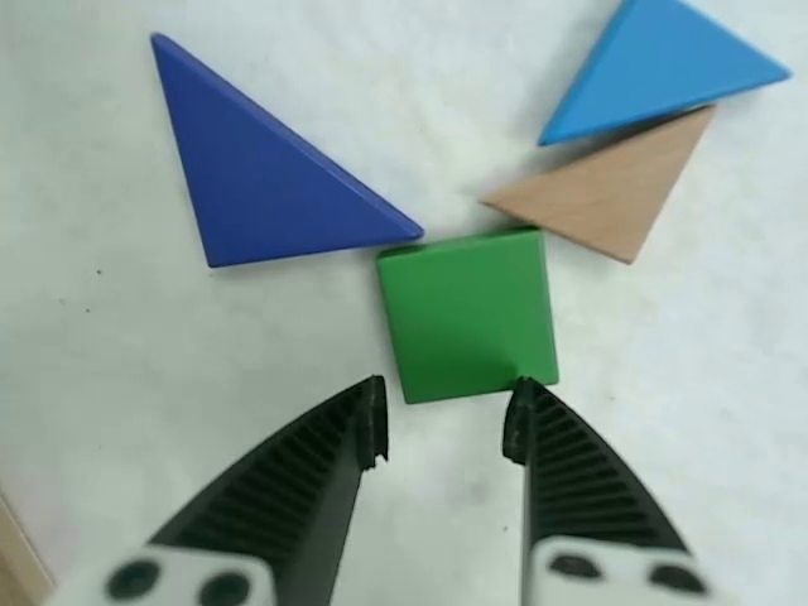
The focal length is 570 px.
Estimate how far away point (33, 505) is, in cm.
15.8
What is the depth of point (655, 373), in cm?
13.2
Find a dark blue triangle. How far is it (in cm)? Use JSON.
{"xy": [259, 171], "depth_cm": 11.6}
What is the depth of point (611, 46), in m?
0.104
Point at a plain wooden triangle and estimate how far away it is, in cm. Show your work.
Position in the image: (612, 183)
Edge pixels: (597, 151), (637, 253)
Apparent size = √((637 - 597)² + (253 - 151)²) = 110 px
True size ≈ 2.2 cm
Distance = focal length · true size / apparent size = 570 · 2.2 / 110 = 11.4 cm
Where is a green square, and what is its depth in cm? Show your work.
Position in the image: (467, 317)
Edge pixels: (389, 328), (550, 305)
Apparent size = √((550 - 389)² + (328 - 305)²) = 163 px
True size ≈ 3.5 cm
Distance = focal length · true size / apparent size = 570 · 3.5 / 163 = 12.2 cm
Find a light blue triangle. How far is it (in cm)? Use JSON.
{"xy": [663, 65], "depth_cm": 10.3}
